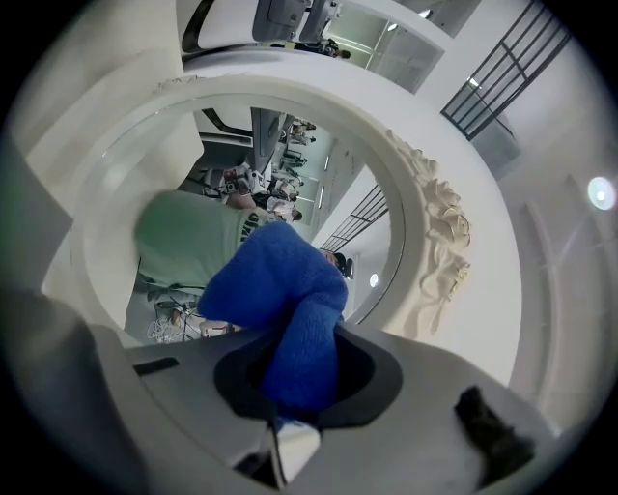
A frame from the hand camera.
Depth of the surface at (266, 161) from the viewer (centimeters)? Tell me briefly. -> The surface at (266, 161) is at a depth of 108 centimeters.
Which of the surface at (418, 233) and the surface at (366, 181) is at the front, depth-wise? Use a full sentence. -> Between the surface at (418, 233) and the surface at (366, 181), the lens is nearest to the surface at (418, 233).
The surface at (264, 131) and the surface at (318, 356): which of them is farther from the lens? Use a full sentence. -> From the camera's viewpoint, the farther of the surface at (264, 131) and the surface at (318, 356) is the surface at (264, 131).
Between the surface at (212, 189) and the surface at (231, 143), what's closest to the camera? Use a full sentence. -> Checking the surface at (212, 189) against the surface at (231, 143), the one with less depth is the surface at (231, 143).
